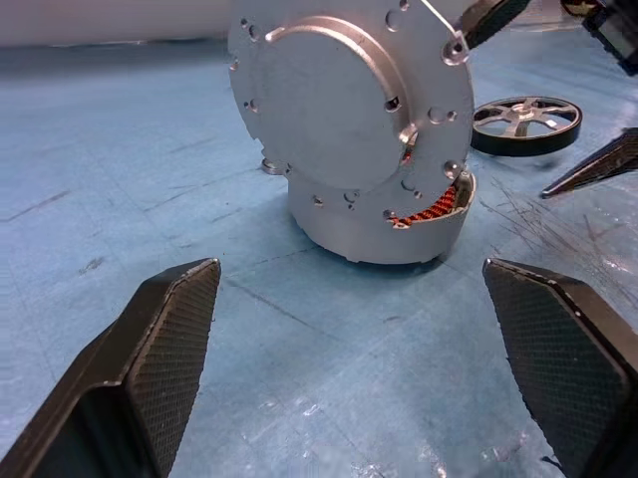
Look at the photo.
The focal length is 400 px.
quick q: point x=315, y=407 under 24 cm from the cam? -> Yes.
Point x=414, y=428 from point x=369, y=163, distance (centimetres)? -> Around 9.0 cm, point to point.
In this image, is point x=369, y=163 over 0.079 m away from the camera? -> Yes.
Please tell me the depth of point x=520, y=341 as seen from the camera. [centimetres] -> Somewhere near 8.7 cm.
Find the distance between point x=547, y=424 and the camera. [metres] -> 0.077 m from the camera.
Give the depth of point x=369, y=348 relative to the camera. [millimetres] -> Point x=369, y=348 sits about 155 mm away.
